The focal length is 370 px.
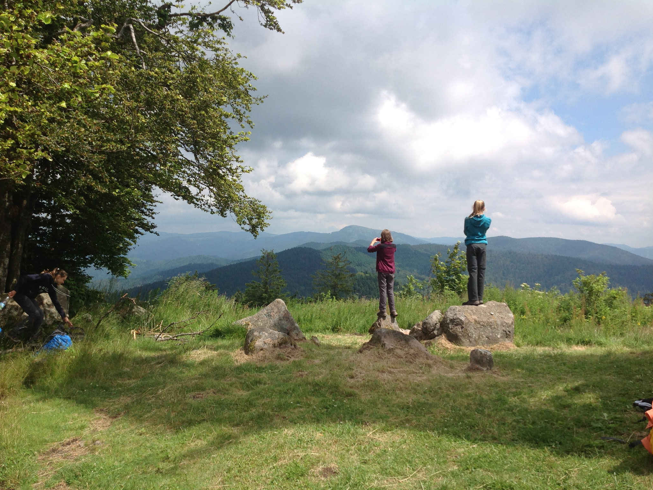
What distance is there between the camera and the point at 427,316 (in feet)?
33.0

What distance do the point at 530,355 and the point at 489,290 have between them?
542 centimetres

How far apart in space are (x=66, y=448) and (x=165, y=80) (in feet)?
30.8

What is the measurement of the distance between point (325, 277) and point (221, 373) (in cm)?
2588

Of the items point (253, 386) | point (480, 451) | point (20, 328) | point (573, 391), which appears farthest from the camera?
point (20, 328)

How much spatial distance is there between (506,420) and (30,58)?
8138 millimetres

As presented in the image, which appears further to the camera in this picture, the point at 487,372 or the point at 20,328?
the point at 20,328

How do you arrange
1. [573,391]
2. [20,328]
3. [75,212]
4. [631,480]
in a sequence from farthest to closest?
[75,212], [20,328], [573,391], [631,480]

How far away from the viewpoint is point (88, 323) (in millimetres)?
8968

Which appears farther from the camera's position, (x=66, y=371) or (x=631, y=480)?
(x=66, y=371)

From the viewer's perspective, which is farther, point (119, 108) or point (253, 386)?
point (119, 108)

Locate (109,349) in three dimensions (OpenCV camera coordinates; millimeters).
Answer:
(-4565, 2200, 7706)

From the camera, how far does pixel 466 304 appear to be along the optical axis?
30.6ft

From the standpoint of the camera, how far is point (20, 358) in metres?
6.36

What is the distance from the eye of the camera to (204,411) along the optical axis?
4.99m

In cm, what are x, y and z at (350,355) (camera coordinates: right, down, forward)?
(47, 219, 723)

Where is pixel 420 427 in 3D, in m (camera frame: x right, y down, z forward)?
(1.07, 2.09, 4.19)

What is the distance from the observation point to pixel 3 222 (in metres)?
9.14

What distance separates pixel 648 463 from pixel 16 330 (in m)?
10.4

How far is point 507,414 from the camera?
14.2 ft

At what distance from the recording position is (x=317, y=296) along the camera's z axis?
20.6 meters

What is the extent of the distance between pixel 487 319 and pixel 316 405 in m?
5.37

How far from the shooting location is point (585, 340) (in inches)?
336
